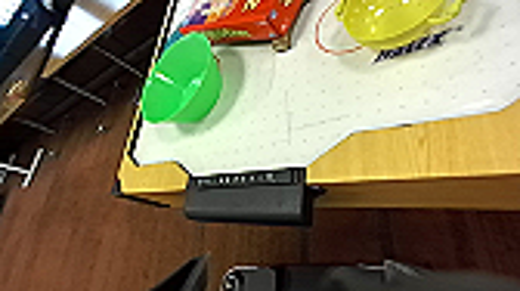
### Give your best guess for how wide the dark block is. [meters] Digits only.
0.072

